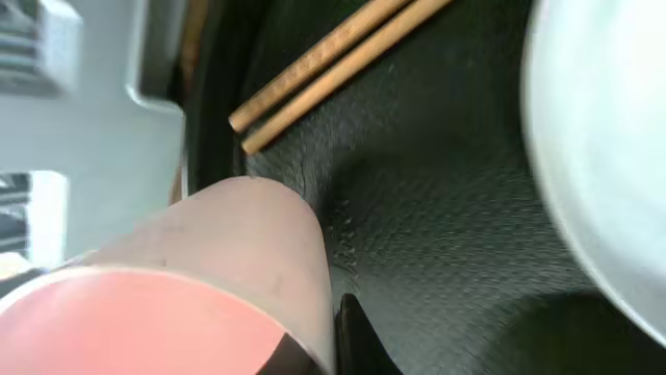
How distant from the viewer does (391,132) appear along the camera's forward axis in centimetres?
14.3

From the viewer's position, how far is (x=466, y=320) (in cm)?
13.9

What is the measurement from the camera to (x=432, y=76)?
0.436ft

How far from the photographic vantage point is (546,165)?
0.111m

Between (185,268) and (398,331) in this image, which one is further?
(398,331)

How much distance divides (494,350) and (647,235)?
0.068 m

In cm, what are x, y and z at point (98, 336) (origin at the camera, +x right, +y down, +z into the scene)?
(-6.7, 4.4, 9.7)

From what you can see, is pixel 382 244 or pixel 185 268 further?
pixel 382 244

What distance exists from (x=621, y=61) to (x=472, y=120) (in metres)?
0.046

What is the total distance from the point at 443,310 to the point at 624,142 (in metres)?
0.089

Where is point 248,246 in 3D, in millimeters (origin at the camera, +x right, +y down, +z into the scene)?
(-19, 14, 80)

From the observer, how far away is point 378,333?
0.520 feet

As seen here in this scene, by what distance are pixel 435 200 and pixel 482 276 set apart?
0.116ft

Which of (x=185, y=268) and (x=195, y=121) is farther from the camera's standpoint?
(x=195, y=121)

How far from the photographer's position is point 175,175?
0.213 meters

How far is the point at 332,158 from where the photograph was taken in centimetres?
15.7

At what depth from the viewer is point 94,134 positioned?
16.3 cm

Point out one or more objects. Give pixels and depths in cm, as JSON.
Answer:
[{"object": "cup", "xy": [208, 281], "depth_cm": 6.5}]
